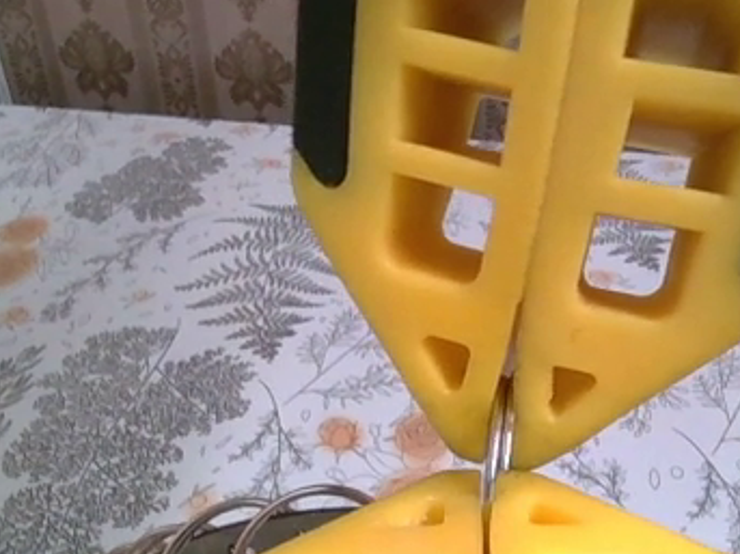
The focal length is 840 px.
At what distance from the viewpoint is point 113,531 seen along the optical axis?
368mm

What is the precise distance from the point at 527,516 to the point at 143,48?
71.3cm

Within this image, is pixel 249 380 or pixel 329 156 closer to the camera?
pixel 329 156

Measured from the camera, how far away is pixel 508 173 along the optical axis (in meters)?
0.076

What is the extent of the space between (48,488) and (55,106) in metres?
0.488

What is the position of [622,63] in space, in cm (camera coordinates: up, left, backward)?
(1.8, -2.2, -6.9)

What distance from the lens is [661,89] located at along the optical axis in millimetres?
69

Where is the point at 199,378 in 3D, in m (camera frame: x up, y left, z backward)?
(-0.050, 0.084, -0.440)

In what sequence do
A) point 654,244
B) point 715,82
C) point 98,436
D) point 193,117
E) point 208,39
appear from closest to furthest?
point 715,82 → point 98,436 → point 654,244 → point 208,39 → point 193,117

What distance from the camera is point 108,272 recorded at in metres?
0.519

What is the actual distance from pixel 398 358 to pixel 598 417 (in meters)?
0.021

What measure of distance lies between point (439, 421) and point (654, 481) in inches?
12.23

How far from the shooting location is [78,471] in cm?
39.6

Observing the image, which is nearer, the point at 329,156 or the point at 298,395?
the point at 329,156

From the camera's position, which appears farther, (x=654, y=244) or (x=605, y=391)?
(x=654, y=244)

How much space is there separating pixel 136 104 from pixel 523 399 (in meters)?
0.733

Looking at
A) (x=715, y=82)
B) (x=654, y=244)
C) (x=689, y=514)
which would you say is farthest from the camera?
(x=654, y=244)

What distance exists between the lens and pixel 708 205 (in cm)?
7.2

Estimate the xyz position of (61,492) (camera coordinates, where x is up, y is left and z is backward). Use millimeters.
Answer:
(-92, 131, -387)

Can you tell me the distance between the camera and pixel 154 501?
380 millimetres

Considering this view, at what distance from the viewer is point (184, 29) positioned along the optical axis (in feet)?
2.324

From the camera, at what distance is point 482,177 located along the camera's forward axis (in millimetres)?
78
